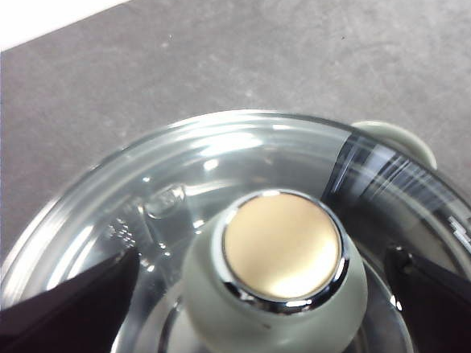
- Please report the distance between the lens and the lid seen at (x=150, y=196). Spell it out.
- twenty-two centimetres
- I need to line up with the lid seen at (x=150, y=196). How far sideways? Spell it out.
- seven centimetres left
